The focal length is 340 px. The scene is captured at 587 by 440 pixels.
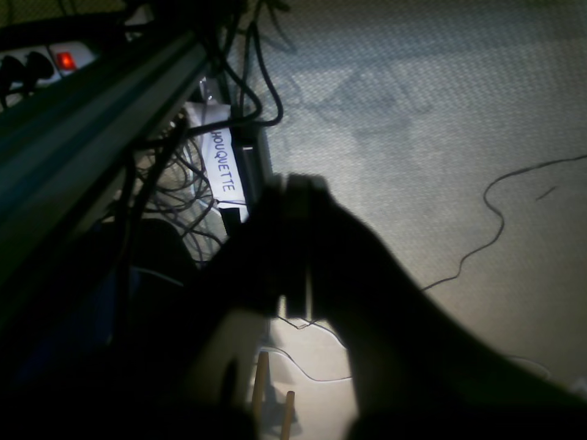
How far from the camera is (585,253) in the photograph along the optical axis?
0.802 metres

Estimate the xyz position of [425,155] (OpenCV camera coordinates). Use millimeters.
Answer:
(264, -128, 661)

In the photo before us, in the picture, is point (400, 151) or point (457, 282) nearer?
point (400, 151)

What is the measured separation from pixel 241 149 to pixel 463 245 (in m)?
0.575

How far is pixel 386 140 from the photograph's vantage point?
64.5 cm

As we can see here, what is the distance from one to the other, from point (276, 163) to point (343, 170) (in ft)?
0.450

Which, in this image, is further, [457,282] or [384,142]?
[457,282]

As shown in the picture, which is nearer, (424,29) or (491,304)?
(424,29)

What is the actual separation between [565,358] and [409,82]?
1087mm

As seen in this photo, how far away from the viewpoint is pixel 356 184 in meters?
0.704

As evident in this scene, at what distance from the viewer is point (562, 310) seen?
3.039ft

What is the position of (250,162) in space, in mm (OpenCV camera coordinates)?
(-77, -103, 607)

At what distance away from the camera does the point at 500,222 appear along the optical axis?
753mm

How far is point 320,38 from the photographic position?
548 mm

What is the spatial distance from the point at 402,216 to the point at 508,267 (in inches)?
13.34

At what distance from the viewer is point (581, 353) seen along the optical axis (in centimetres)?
104.7

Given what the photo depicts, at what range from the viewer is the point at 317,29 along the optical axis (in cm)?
54.2

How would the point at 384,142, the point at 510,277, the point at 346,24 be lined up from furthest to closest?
the point at 510,277 → the point at 384,142 → the point at 346,24

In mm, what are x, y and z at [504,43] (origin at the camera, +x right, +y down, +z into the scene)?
(349, -292, 544)

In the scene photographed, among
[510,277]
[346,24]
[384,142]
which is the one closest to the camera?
[346,24]

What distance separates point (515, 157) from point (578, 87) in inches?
5.89

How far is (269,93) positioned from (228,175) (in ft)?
0.544

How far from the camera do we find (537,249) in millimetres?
799
